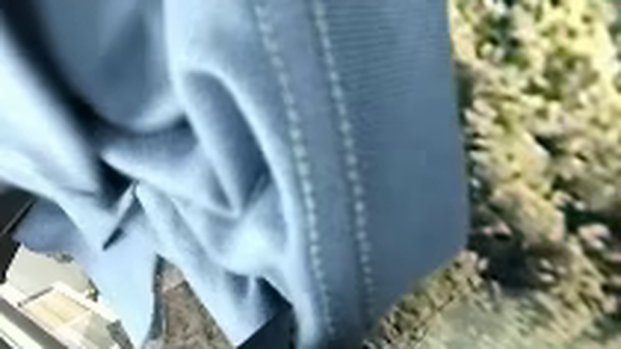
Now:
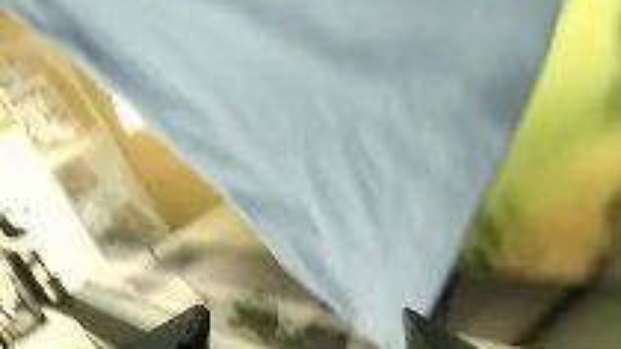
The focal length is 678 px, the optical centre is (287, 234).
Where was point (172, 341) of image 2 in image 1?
on the gripper
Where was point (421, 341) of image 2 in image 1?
on the gripper
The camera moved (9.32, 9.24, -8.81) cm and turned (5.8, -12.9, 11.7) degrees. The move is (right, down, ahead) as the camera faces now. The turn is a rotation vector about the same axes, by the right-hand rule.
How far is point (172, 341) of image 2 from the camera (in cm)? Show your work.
Match in image 1: it moves with the camera, so can't triangulate
Estimated depth ≈ 14.0 cm
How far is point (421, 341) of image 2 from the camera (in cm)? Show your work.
Match in image 1: it moves with the camera, so can't triangulate
Estimated depth ≈ 14.6 cm
